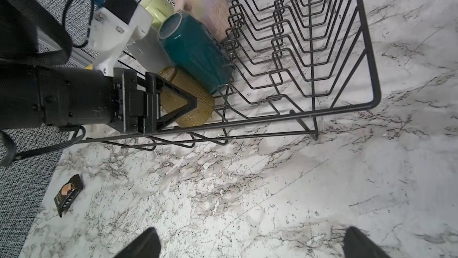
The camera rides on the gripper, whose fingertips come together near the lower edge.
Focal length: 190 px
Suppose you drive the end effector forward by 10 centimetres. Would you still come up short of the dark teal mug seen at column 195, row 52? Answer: Yes.
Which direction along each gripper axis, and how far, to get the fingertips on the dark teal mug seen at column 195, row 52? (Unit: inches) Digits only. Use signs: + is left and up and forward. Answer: (3.3, 2.6, 8.9)
